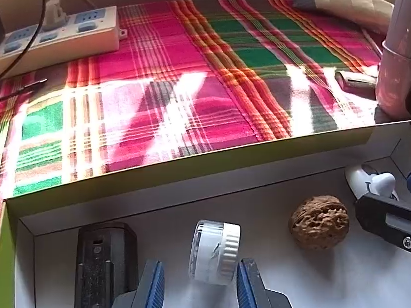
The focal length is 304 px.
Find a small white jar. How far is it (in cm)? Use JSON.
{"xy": [214, 257], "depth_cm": 11.7}
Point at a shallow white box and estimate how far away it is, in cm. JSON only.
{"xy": [199, 176], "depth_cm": 14.6}
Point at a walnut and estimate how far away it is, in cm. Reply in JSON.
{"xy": [320, 223], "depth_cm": 13.1}
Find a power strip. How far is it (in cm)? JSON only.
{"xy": [14, 49], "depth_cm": 23.7}
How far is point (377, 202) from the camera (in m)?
0.121
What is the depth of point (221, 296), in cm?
13.2
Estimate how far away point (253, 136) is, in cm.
19.4
